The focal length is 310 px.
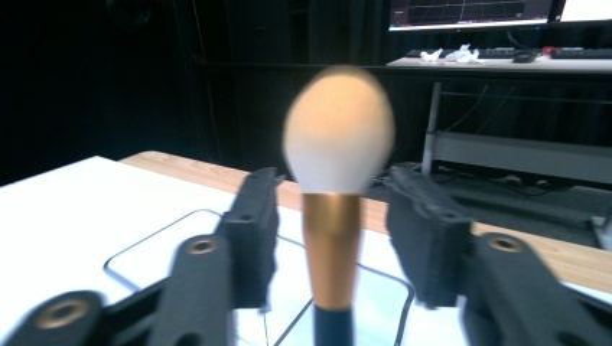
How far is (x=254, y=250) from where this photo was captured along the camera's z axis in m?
0.074

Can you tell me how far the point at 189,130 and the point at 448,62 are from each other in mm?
1113

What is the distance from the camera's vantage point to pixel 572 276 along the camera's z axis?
29.6 cm

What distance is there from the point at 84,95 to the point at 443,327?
1343 millimetres

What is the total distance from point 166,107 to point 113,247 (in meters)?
1.221

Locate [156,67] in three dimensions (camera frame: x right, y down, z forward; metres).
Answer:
(-0.631, -0.449, 1.324)

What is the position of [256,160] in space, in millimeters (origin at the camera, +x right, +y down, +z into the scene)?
(-247, -60, 1574)

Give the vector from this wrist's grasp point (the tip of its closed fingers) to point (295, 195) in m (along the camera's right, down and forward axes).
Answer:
(-0.023, 0.025, 0.320)

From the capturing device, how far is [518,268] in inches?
2.46

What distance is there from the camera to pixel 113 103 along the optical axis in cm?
122.0

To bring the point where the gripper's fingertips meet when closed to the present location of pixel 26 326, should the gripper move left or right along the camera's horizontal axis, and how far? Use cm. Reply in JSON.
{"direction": "left", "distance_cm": 5.3}

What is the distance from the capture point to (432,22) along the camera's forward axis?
136.7cm

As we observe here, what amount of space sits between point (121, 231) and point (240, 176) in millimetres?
201

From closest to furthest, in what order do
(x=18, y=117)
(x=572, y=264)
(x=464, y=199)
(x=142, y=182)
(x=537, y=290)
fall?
(x=537, y=290) < (x=572, y=264) < (x=142, y=182) < (x=18, y=117) < (x=464, y=199)

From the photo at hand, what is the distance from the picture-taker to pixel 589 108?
4.677ft

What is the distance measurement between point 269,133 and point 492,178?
1391 mm

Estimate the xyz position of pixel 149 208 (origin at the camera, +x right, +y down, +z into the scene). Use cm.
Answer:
(-19.4, 4.4, 38.9)

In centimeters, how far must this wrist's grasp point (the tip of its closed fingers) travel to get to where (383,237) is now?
23.2

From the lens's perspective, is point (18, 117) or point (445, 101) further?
point (445, 101)

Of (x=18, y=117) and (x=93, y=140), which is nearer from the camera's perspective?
(x=18, y=117)

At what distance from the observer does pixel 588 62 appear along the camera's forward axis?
970 millimetres

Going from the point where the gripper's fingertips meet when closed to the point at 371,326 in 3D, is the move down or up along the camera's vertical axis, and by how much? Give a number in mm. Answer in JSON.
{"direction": "down", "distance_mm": 105}

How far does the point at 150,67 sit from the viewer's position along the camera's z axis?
4.284ft

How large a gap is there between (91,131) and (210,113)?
478 millimetres

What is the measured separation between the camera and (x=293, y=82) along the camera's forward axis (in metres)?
1.481

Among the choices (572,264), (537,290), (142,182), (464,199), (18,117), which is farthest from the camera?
(464,199)

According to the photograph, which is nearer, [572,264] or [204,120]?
[572,264]
